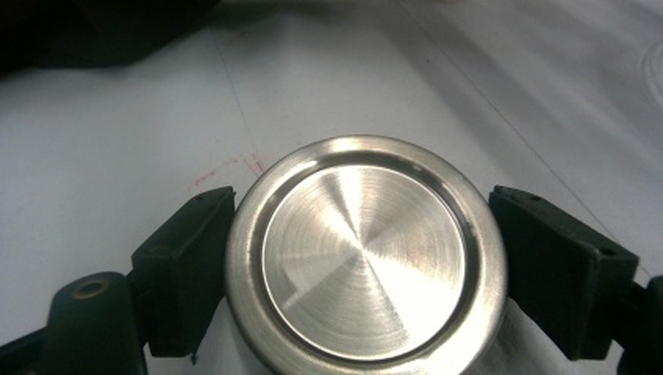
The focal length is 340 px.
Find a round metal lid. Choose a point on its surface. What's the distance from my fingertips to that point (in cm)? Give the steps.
Where the fingertips would meet: at (357, 207), depth: about 11.2 cm
Round metal lid: at (366, 264), depth: about 7.6 cm
Ahead = object depth - fingertip depth = 7.6 - 11.2 = -3.6 cm
Right of the fingertips: about -0.1 cm
Down from the fingertips: about 1.1 cm
Total distance = sqrt(ahead^2 + right^2 + down^2) = sqrt((-3.6)^2 + (-0.1)^2 + 1.1^2) = 3.8 cm
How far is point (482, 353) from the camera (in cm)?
6.5
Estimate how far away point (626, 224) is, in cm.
10.6
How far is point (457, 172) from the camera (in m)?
0.085
